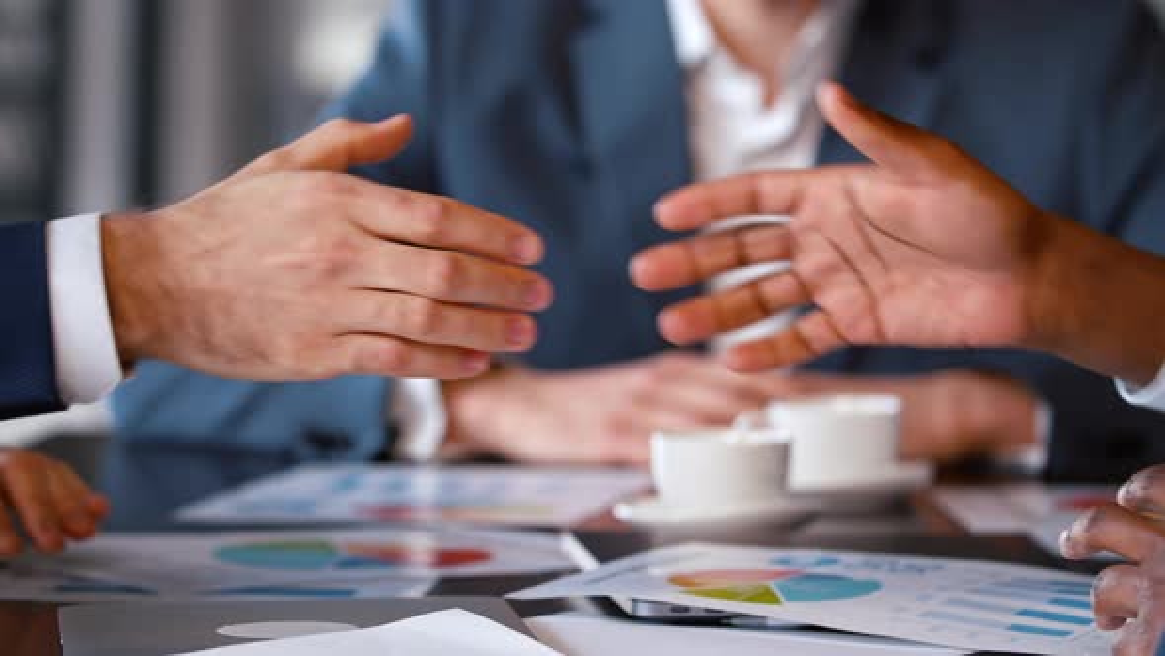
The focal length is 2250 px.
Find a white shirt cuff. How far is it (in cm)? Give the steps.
Pixel: (81, 313)
Opposite edges: (72, 220), (89, 402)
Span in pixels = sqrt((89 - 72)^2 + (402 - 220)^2) = 183 px
Physical span ≈ 9.0 cm
Depth = focal length * physical span / span in pixels = 2250 * 9.0 / 183 = 110.7 cm
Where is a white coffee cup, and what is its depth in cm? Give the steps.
Pixel: (719, 467)
Opposite edges: (652, 469), (786, 465)
Span in pixels = sqrt((786 - 652)^2 + (469 - 465)^2) = 134 px
Physical span ≈ 7.9 cm
Depth = focal length * physical span / span in pixels = 2250 * 7.9 / 134 = 132.6 cm
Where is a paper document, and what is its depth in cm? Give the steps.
Pixel: (423, 496)
Opposite edges: (178, 512), (648, 485)
Span in pixels = sqrt((648 - 178)^2 + (512 - 485)^2) = 471 px
Physical span ≈ 30.6 cm
Depth = focal length * physical span / span in pixels = 2250 * 30.6 / 471 = 146.2 cm
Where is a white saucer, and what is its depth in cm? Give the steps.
Pixel: (711, 512)
Opposite edges: (615, 512), (814, 508)
Span in pixels = sqrt((814 - 615)^2 + (512 - 508)^2) = 199 px
Physical span ≈ 11.5 cm
Depth = focal length * physical span / span in pixels = 2250 * 11.5 / 199 = 130.0 cm
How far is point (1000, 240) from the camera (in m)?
1.143
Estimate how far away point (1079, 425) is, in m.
1.648
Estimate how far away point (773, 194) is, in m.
1.263
